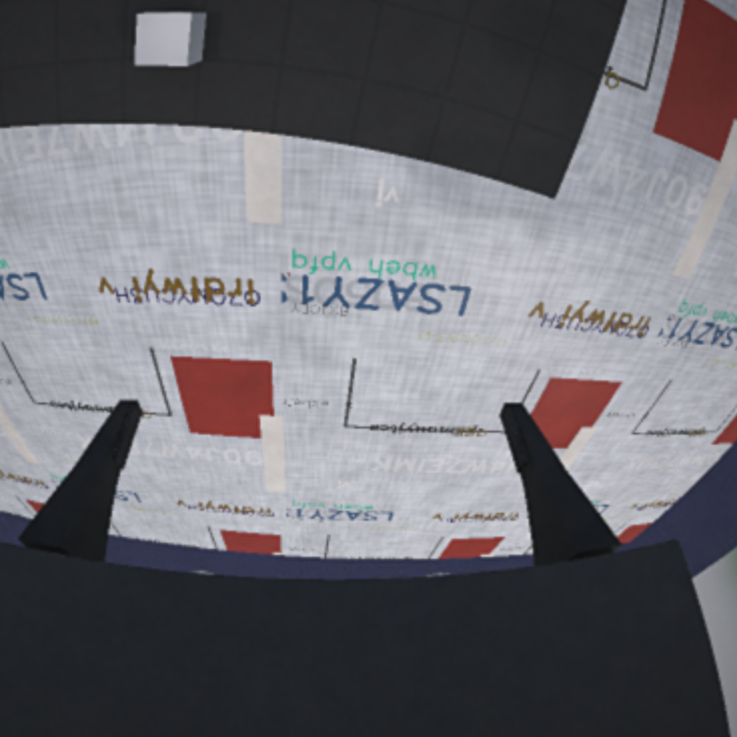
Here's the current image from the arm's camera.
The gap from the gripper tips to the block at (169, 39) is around 245 millimeters.
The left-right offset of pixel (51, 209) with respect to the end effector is 231 millimeters left.
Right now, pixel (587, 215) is 328 millimeters from the gripper tips.
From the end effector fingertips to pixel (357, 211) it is 255 millimeters.
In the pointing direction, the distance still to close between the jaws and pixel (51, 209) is 253 millimeters.
